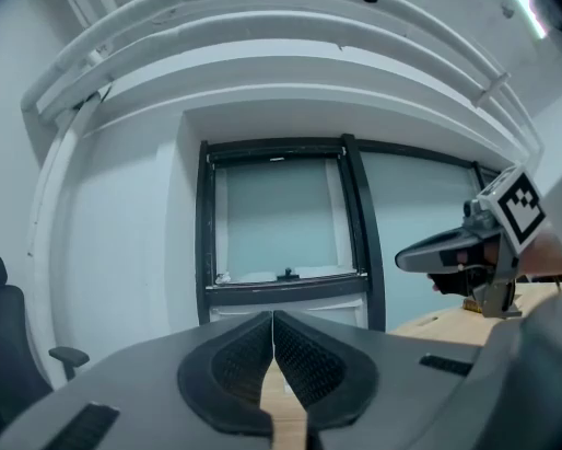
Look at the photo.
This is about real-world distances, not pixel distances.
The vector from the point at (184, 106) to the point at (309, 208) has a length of 881 mm.
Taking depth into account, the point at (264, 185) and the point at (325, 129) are 513 mm apart.
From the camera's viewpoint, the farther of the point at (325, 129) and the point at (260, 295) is the point at (325, 129).
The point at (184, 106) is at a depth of 673 mm.
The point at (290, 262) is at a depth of 881 mm.
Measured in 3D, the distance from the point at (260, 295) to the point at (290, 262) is 239 mm.
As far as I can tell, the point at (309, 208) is 956 mm from the camera.
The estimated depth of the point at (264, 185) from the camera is 971 mm.
